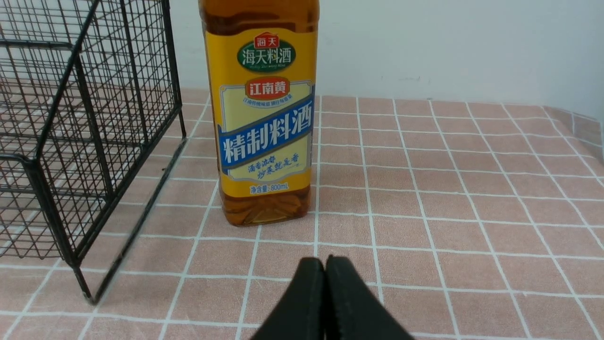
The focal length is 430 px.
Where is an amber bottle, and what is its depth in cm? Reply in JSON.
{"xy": [262, 131], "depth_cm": 36.3}
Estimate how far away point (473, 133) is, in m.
0.621
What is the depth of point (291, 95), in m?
0.350
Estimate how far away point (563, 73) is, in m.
0.668
